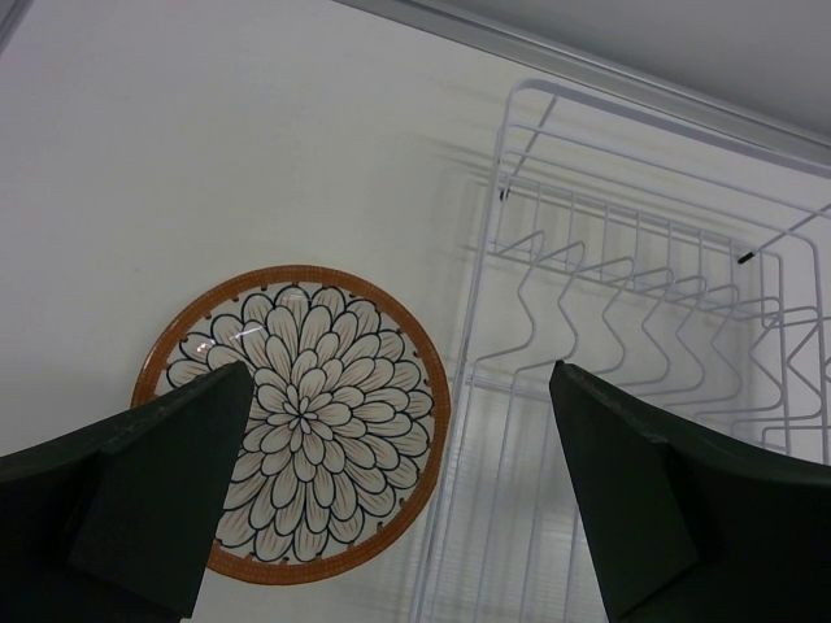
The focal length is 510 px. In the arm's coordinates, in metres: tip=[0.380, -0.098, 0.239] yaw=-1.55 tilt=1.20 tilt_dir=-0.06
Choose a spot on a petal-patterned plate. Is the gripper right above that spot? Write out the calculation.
Petal-patterned plate: pixel (335, 473)
Where the gripper would land: (344, 438)
Gap right in the image ~ -0.004 m
Gap up in the image ~ -0.024 m
Image right, in the arm's axes = (cos(yaw), sin(yaw)) = (cos(-1.55), sin(-1.55)) = (0.021, -1.000)
Image up, in the arm's axes = (-sin(yaw), cos(yaw)) = (1.000, 0.021)
Move = gap right * image right + gap up * image up = -0.004 * (0.021, -1.000) + (-0.024) * (1.000, 0.021) = (-0.024, 0.003) m
Target = tip + move = (0.380, -0.098) + (-0.024, 0.003) = (0.356, -0.095) m
Length of the move = sqrt((-0.024)**2 + 0.003**2) = 0.024 m
Lined up (within 0.02 m)? 0.024 >= 0.02, so no
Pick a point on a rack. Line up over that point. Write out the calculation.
Rack: pixel (647, 253)
Where the gripper would land: (344, 438)
Gap right in the image ~ 0.264 m
Gap up in the image ~ 0.162 m
Image right, in the arm's axes = (cos(yaw), sin(yaw)) = (cos(-1.55), sin(-1.55)) = (0.021, -1.000)
Image up, in the arm's axes = (-sin(yaw), cos(yaw)) = (1.000, 0.021)
Move = gap right * image right + gap up * image up = 0.264 * (0.021, -1.000) + 0.162 * (1.000, 0.021) = (0.168, -0.261) m
Target = tip + move = (0.380, -0.098) + (0.168, -0.261) = (0.548, -0.359) m
Length of the move = sqrt(0.168**2 + (-0.261)**2) = 0.310 m
Lined up already (within 0.02 m)? 0.310 >= 0.02, so no
